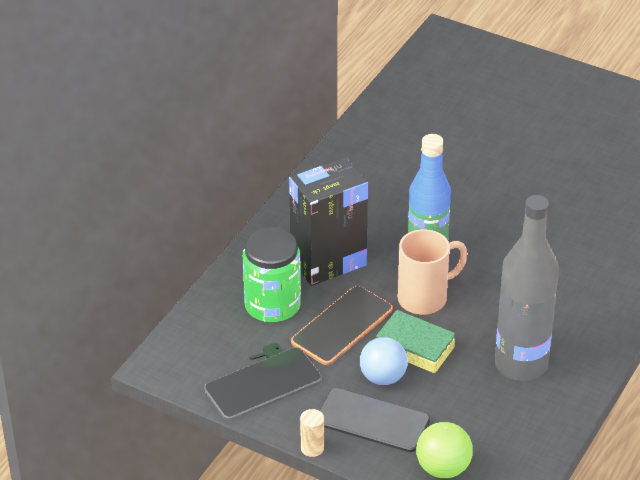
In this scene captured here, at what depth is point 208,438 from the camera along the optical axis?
3.59m

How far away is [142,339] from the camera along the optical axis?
319.1 cm

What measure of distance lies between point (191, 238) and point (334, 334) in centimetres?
56.0

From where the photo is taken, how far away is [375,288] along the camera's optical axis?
2820 millimetres

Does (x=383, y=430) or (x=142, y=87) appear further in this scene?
(x=142, y=87)

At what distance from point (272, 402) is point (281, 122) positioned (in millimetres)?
864

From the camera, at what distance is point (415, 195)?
2.76m

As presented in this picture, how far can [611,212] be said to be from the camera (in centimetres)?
294.2

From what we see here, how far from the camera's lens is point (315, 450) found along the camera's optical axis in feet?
8.44

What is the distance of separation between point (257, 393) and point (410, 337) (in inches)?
9.19

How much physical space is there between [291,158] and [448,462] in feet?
3.60

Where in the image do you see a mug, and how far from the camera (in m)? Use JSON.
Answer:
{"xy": [426, 270], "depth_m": 2.720}

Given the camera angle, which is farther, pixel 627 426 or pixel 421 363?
pixel 627 426

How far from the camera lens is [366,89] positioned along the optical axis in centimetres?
316.8

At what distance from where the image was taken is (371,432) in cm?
260.2

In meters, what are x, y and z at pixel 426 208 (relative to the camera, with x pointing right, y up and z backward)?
(0.154, 0.045, -2.757)

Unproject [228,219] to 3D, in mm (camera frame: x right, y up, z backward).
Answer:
(-160, 36, -3335)

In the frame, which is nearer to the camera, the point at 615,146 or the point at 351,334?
the point at 351,334
